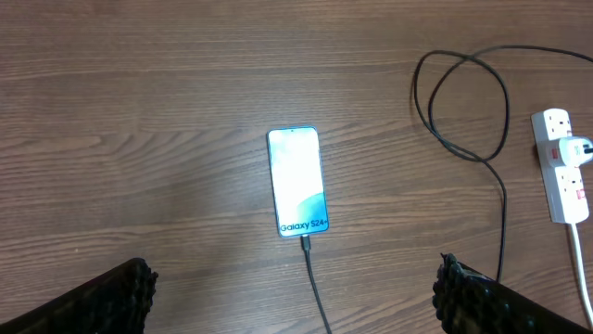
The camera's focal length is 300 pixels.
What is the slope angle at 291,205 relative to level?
Approx. 2°.
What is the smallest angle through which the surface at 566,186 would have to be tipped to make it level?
Approx. 3°.
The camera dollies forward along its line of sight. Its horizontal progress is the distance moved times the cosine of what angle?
Approx. 76°.
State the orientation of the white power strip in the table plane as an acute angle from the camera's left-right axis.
Approx. 81°.
